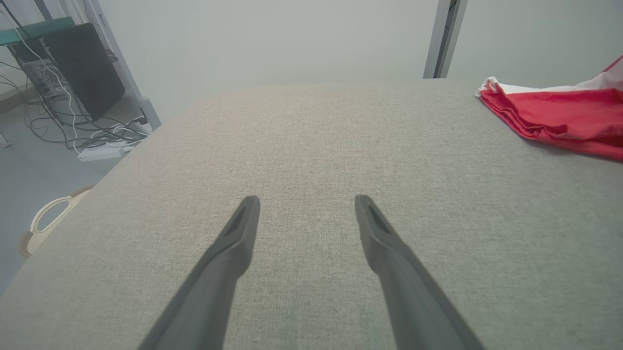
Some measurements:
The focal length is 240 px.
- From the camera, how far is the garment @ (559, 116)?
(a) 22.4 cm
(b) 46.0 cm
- a
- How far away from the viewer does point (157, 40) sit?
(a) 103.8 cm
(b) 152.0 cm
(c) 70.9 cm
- c
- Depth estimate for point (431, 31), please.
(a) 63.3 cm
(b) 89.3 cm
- a
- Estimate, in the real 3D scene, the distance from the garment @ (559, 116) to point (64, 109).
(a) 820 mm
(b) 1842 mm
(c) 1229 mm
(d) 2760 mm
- b
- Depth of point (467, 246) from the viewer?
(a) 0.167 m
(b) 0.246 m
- a
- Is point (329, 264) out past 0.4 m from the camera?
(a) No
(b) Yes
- a
